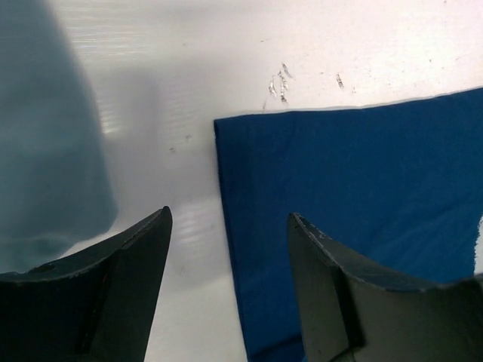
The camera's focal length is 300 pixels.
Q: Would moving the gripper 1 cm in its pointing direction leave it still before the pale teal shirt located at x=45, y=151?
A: yes
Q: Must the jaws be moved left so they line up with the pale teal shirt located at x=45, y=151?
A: yes
